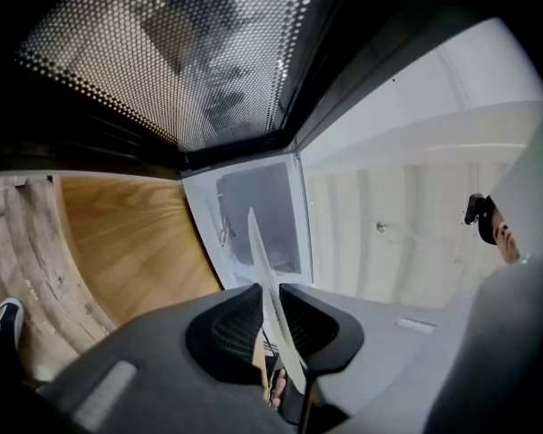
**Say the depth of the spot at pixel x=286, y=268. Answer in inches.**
Approximately 13.1 inches.

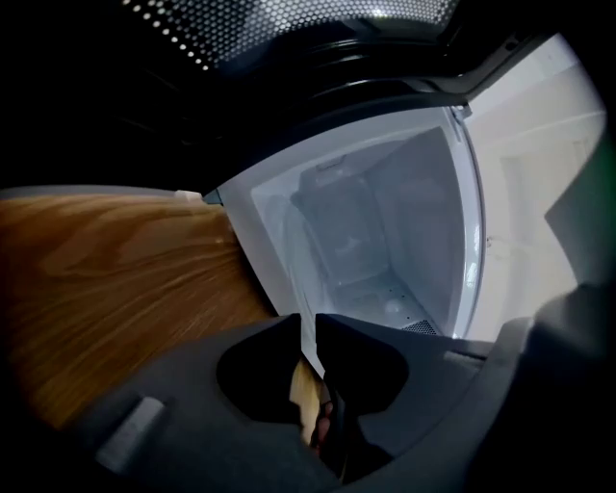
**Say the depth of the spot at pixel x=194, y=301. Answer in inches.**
Approximately 3.1 inches.

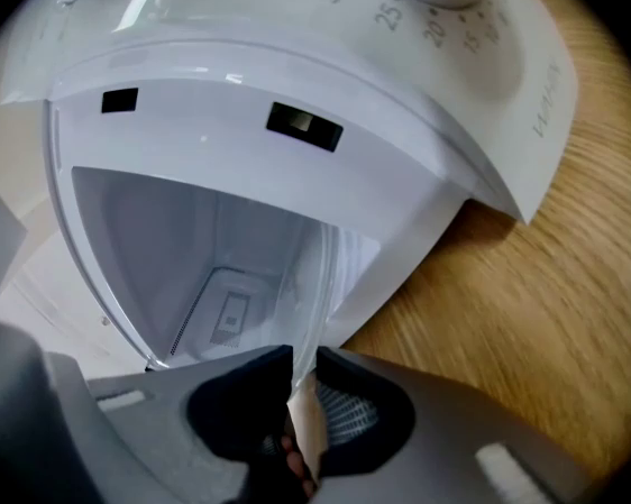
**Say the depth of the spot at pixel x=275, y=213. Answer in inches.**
Approximately 13.2 inches.

